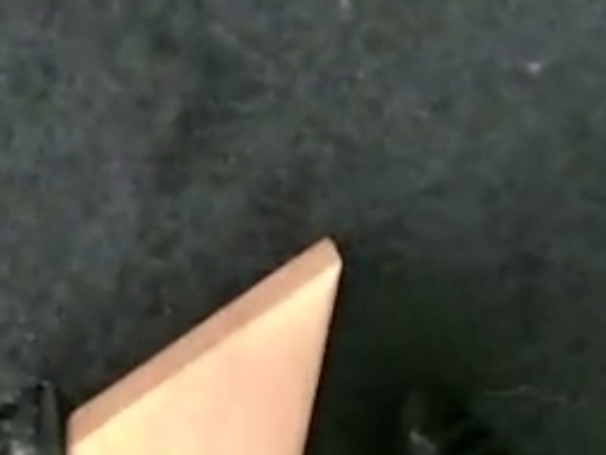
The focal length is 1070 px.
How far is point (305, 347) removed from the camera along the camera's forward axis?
4.23 inches

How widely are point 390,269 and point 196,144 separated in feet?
0.08

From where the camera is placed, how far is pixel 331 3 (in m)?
0.10

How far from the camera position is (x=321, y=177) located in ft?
0.35

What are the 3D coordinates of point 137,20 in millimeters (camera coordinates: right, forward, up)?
(-15, 98, 19)

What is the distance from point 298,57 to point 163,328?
0.03 meters

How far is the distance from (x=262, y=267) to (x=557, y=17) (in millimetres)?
35

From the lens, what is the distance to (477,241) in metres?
0.11

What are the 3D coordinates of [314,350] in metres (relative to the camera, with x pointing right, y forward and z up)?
(0.001, 0.108, -0.012)

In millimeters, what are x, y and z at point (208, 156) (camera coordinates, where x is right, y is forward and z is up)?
(-9, 103, 7)

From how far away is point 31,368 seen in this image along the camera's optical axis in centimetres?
11.0

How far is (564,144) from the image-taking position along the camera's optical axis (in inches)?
4.21

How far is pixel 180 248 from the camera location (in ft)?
0.35

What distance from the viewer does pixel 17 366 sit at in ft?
0.36

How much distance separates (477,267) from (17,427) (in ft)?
0.16

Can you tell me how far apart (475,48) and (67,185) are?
0.04 metres

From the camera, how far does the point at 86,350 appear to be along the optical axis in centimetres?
11.0
